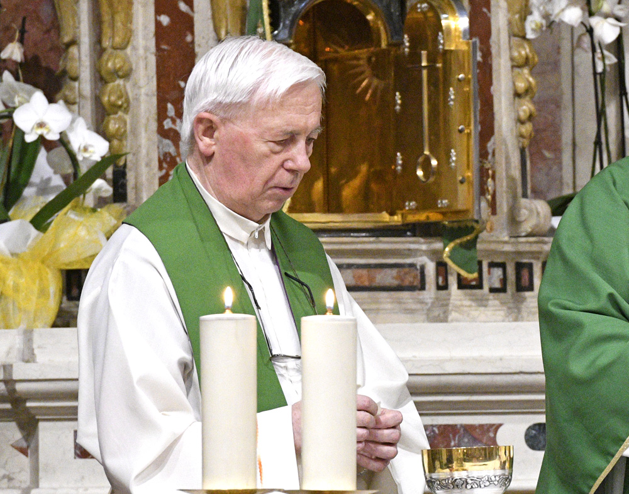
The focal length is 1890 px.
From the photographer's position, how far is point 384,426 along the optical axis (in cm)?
392

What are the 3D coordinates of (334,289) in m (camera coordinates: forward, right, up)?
(5.11, 0.05, -0.12)

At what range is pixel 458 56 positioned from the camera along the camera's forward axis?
8.37 meters

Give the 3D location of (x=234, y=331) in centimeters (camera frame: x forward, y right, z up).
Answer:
(207, -9, -9)

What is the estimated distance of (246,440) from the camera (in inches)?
81.7

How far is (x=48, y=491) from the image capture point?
282 inches

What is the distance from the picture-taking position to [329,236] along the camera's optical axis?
29.2 feet

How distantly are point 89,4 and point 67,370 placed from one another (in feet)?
8.18

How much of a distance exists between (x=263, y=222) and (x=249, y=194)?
0.30 metres

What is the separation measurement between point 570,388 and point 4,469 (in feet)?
11.0

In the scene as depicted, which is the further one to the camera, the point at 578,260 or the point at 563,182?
the point at 563,182

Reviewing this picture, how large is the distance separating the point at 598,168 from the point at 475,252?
188cm

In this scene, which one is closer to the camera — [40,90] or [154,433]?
[154,433]

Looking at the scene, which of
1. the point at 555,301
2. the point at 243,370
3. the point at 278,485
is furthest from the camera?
the point at 555,301

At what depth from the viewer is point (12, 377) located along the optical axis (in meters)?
6.86

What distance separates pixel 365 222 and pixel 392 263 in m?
0.26

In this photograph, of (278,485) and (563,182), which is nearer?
(278,485)

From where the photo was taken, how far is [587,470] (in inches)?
171

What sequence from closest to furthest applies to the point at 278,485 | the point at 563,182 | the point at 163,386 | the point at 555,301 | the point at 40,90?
the point at 278,485, the point at 163,386, the point at 555,301, the point at 40,90, the point at 563,182

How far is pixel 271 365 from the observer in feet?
14.6

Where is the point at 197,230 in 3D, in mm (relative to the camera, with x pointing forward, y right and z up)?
(4645, -288, 40)

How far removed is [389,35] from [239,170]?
436 centimetres

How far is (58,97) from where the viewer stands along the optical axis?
896 centimetres
